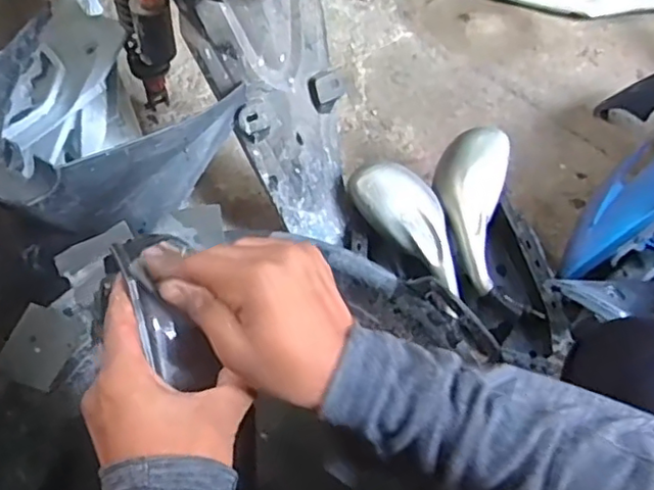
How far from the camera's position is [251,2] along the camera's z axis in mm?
709

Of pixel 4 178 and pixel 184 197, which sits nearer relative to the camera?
pixel 4 178

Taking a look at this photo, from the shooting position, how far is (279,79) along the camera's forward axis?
759 millimetres

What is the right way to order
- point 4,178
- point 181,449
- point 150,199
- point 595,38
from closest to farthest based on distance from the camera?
point 181,449 < point 4,178 < point 150,199 < point 595,38

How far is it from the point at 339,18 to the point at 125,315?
38.55 inches

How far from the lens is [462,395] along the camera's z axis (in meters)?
0.33

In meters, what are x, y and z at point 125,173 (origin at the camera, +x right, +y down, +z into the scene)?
(-0.228, -0.081, 0.690)

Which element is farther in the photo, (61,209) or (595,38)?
(595,38)

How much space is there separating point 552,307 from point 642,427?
507mm

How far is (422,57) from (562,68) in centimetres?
25.5

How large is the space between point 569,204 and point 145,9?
2.262 ft

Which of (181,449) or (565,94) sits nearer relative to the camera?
(181,449)

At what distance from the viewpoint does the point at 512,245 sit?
86.8cm

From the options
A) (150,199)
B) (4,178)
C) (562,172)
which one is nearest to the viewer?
(4,178)

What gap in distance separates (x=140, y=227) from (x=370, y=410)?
48.1 cm

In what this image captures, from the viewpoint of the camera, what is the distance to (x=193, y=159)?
2.409 feet

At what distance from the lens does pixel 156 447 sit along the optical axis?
312mm

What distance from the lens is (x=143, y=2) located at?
0.78 meters

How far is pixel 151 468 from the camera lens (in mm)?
304

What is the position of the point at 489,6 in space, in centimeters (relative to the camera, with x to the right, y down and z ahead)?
(31.4, -46.4, 121.9)

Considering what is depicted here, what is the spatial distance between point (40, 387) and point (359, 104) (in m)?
0.72

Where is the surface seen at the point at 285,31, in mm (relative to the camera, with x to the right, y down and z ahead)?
(-51, -256, 740)

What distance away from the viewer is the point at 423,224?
0.83m
